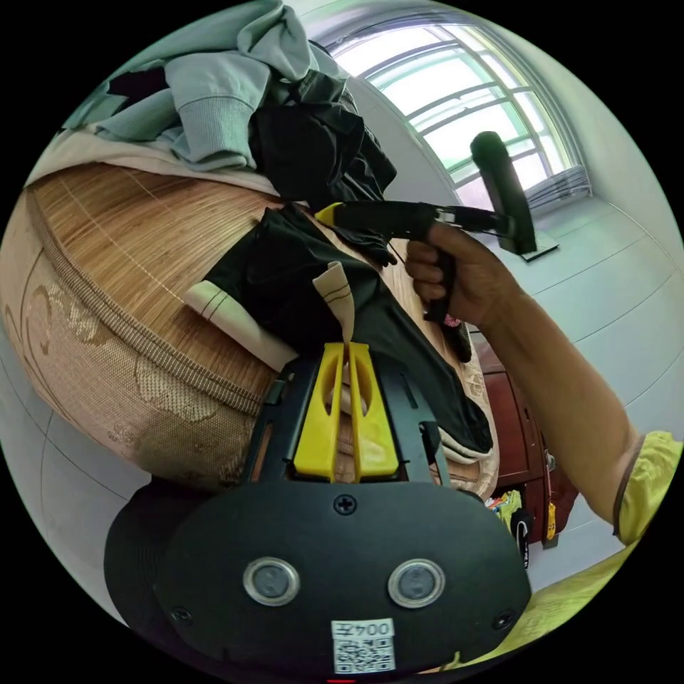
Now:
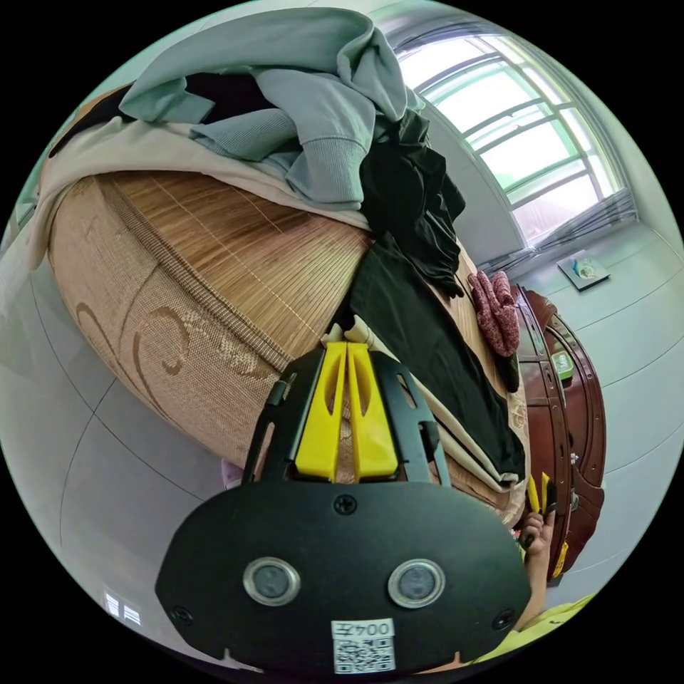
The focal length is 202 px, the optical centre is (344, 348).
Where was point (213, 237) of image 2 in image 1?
[86, 214]
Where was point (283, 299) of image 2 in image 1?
[136, 259]
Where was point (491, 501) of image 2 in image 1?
[457, 474]
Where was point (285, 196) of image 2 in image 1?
[167, 165]
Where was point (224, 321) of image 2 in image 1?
[75, 289]
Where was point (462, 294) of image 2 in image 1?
[395, 262]
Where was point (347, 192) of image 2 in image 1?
[216, 143]
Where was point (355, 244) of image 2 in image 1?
[250, 206]
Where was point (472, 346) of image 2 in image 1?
[413, 317]
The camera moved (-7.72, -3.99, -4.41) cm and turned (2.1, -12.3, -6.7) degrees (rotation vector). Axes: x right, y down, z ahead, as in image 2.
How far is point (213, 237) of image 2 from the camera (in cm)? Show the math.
In image 1: (86, 214)
Lens distortion: too large to triangulate
Depth by eye ≈ 14.3 cm
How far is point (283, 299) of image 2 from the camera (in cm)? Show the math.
In image 1: (136, 259)
Lens distortion: too large to triangulate
Depth by eye ≈ 17.7 cm
